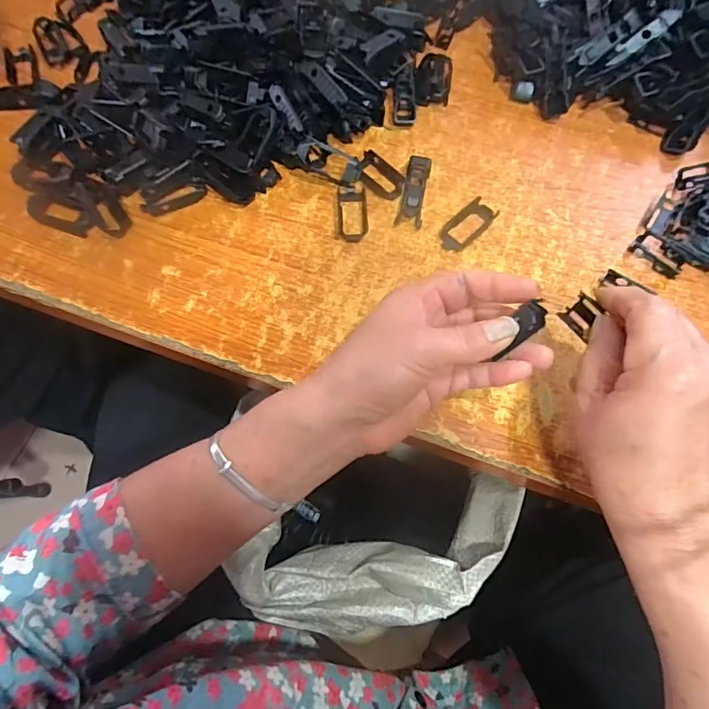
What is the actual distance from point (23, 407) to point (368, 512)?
1.503ft

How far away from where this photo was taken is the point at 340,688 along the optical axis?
32.9cm

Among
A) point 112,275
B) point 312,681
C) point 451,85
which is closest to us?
point 312,681

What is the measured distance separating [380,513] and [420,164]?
1.632ft

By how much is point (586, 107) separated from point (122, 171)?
15.70 inches

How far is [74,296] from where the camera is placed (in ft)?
1.144

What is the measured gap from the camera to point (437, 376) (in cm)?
30.2

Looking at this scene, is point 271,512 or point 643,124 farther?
point 643,124

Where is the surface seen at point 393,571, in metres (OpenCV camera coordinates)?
(0.030, 0.170, 0.379)

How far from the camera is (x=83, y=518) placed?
0.257 meters

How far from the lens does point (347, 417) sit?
0.254m

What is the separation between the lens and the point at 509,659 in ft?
1.413

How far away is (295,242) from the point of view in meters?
0.371

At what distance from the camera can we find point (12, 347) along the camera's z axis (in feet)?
1.616

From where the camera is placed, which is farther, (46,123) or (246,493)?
(46,123)

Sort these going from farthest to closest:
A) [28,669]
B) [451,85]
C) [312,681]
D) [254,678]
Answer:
1. [451,85]
2. [312,681]
3. [254,678]
4. [28,669]

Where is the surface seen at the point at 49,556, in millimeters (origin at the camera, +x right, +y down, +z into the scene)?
(-154, 102, 245)

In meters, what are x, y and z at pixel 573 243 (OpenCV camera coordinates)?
(0.171, -0.087, 0.378)

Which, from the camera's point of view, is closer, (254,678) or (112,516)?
(112,516)

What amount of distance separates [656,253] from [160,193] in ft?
1.266

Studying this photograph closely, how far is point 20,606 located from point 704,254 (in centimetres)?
48.7

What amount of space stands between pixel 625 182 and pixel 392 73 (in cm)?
21.5

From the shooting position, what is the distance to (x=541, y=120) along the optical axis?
42.7cm
